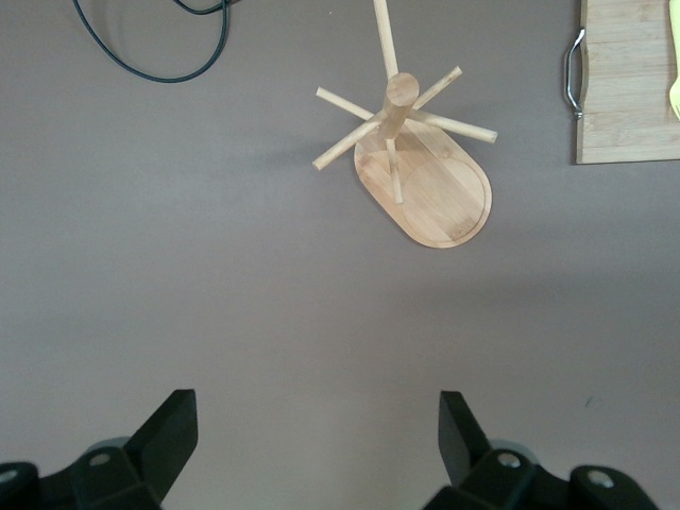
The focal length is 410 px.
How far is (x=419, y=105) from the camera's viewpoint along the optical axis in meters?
0.444

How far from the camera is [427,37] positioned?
1.857ft

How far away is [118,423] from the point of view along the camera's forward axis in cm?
67.5

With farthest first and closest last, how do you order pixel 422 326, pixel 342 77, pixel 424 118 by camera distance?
pixel 422 326 > pixel 342 77 > pixel 424 118

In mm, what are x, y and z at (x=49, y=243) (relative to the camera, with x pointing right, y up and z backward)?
(-459, 25, -637)

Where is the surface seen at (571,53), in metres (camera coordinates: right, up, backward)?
(0.310, 0.281, -0.556)

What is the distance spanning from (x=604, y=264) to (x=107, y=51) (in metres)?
0.783

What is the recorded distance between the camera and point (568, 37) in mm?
556

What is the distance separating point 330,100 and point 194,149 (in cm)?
25.7

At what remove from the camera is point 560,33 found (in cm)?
55.6

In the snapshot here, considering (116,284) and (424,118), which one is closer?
(424,118)

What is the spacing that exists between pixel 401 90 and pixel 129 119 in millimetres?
476

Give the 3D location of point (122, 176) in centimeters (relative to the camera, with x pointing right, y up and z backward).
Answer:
(-33.2, 12.5, -61.6)

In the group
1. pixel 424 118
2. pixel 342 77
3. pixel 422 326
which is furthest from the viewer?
pixel 422 326

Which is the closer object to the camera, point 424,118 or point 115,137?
point 424,118

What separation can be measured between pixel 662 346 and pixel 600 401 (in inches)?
4.73

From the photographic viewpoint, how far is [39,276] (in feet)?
2.117

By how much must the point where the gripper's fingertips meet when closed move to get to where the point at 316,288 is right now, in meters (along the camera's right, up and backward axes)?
(-0.031, 0.019, -0.461)

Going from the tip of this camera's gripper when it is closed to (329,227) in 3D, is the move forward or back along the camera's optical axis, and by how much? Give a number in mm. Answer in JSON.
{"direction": "forward", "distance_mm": 446}

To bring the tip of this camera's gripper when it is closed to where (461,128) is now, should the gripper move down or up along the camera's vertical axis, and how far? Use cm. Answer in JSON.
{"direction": "up", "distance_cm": 17.3}

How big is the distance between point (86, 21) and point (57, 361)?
20.51 inches

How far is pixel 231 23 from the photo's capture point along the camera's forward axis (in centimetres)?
57.7

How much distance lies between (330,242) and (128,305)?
33.6 centimetres

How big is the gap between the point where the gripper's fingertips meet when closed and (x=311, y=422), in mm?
532

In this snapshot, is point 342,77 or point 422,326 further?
point 422,326

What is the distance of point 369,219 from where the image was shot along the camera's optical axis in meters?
0.606

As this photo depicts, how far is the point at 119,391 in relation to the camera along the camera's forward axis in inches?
26.25
